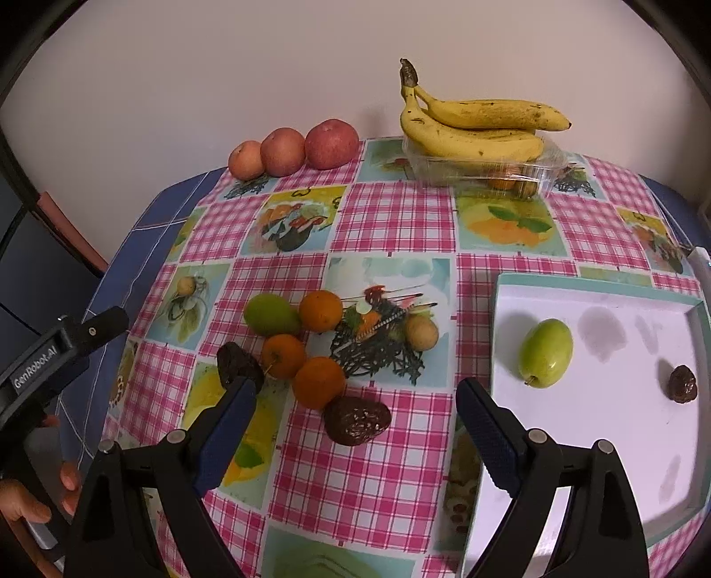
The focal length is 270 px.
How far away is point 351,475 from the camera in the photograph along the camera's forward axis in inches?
6.60

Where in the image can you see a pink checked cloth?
(391, 222)

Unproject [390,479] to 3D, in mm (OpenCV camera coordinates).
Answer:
(25, 121, 161)

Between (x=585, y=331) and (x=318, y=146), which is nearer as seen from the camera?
(x=585, y=331)

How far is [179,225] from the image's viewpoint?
40.2 centimetres

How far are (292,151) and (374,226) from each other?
0.642 feet

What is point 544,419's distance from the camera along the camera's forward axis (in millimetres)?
148

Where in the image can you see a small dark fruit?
(682, 383)

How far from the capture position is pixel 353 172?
345 millimetres

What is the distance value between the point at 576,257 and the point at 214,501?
0.40 meters

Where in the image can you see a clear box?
[484, 171]

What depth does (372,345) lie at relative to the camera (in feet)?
0.71

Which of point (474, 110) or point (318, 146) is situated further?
point (318, 146)

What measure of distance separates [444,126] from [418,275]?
17.2cm

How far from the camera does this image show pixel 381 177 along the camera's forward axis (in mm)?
322

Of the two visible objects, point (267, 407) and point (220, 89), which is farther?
point (220, 89)

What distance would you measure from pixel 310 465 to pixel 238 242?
0.27 m

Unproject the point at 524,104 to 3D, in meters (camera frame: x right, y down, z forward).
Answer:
(0.190, -0.225, 0.196)

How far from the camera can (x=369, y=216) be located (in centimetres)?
28.0

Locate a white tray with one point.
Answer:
(607,400)

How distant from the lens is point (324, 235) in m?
0.28

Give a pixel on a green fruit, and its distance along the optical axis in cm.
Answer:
(545,353), 14.0 cm
